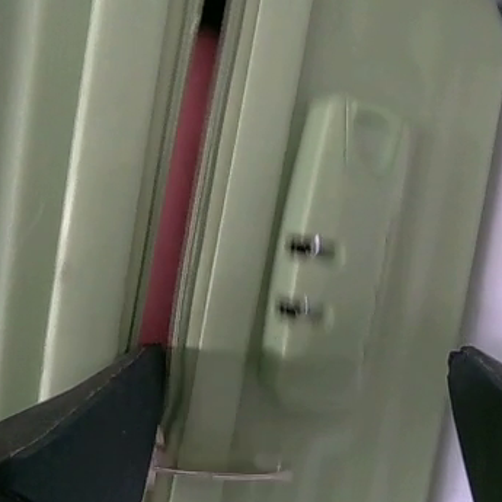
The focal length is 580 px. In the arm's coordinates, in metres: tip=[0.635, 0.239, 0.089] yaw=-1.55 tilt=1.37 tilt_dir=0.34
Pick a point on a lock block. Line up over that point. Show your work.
Lock block: pixel (328, 253)
Spot straight below the gripper: (301, 359)
Offset right in the image: about 0.010 m
Offset up in the image: about 0.027 m
Image right, in the arm's axes = (cos(yaw), sin(yaw)) = (cos(-1.55), sin(-1.55)) = (0.021, -1.000)
Image up, in the arm's axes = (-sin(yaw), cos(yaw)) = (1.000, 0.021)
Move = offset right * image right + offset up * image up = 0.010 * (0.021, -1.000) + 0.027 * (1.000, 0.021) = (0.027, -0.009) m
Goal = tip + move = (0.635, 0.239) + (0.027, -0.009) = (0.662, 0.230) m
Length of the move = sqrt(0.027^2 + (-0.009)^2) = 0.028 m
Lined up before moving (within 0.02 m)? 0.028 >= 0.02, so no
